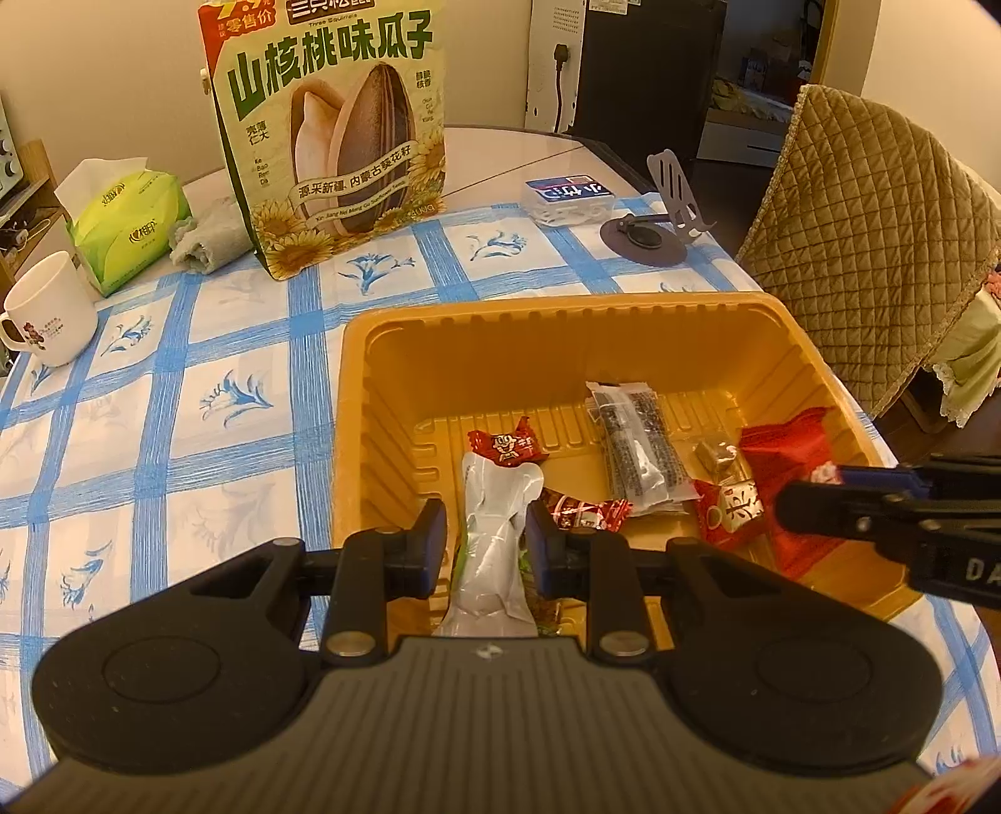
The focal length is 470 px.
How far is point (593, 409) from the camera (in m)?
0.28
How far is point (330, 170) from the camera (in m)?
0.33
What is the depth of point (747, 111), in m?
2.39
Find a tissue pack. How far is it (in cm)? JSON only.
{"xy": [126, 226], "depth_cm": 35.2}
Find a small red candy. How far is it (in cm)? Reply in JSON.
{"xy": [504, 446], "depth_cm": 24.8}
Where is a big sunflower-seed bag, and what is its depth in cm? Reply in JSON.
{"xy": [332, 138], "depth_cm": 31.4}
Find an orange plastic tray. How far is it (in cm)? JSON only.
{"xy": [564, 332], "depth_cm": 25.7}
